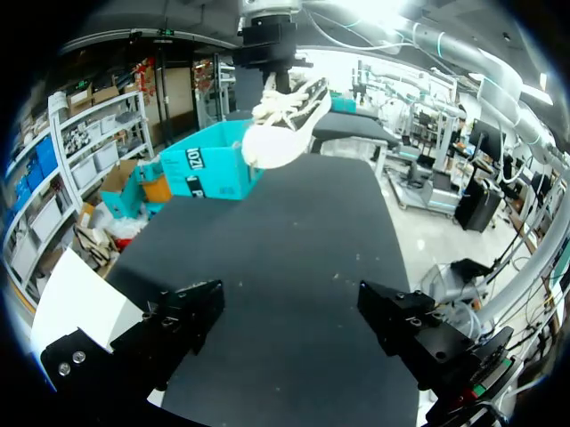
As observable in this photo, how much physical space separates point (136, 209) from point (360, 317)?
1.882 meters

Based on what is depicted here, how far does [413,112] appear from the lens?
2.520 meters

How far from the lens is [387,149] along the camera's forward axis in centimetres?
124.5

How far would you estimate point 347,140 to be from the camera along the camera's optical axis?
126.4cm

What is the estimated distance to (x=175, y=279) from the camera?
312 mm

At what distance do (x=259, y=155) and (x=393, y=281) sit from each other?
0.324 metres

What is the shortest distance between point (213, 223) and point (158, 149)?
8.092ft

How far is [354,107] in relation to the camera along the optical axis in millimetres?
2284

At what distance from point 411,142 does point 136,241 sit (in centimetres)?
384.9

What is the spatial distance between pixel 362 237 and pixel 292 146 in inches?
10.34

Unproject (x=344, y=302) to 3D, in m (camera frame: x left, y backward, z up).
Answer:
(-0.090, -0.286, -0.141)

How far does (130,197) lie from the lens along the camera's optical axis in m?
1.193

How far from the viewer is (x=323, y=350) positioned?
0.733ft

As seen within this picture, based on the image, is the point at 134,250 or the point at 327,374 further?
the point at 134,250

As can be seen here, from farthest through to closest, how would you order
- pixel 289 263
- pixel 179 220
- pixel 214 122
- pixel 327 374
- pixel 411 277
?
1. pixel 214 122
2. pixel 411 277
3. pixel 179 220
4. pixel 289 263
5. pixel 327 374

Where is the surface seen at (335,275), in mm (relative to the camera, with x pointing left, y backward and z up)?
(-83, -330, -104)

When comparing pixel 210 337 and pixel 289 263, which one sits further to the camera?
pixel 289 263

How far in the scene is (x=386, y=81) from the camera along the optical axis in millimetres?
1533

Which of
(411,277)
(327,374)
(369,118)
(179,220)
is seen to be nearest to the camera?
(327,374)

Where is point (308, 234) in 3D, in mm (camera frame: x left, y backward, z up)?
(-40, -415, -35)

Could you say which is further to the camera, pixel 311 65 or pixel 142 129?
pixel 142 129

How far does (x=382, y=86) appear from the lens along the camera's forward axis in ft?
5.849

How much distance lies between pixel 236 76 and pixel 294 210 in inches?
65.25
